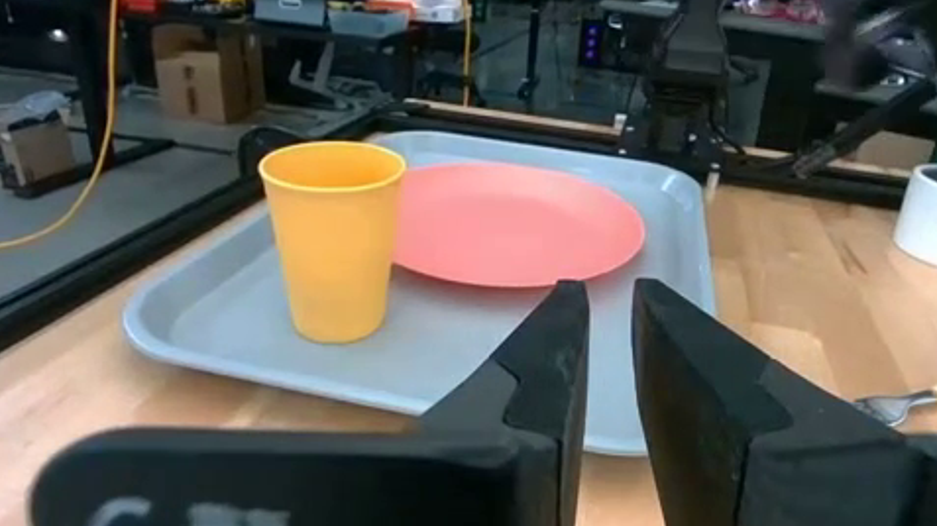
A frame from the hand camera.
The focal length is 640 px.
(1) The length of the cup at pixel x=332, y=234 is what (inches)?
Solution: 4.9 in
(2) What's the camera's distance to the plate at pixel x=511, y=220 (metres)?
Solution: 0.563 m
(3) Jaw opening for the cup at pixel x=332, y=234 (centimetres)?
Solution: 6.5 cm
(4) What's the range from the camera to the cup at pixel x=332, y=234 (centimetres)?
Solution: 35.2 cm
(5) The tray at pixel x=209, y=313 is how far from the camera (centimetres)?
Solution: 40.2 cm
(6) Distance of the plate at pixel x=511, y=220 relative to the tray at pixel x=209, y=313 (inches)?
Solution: 9.8 in
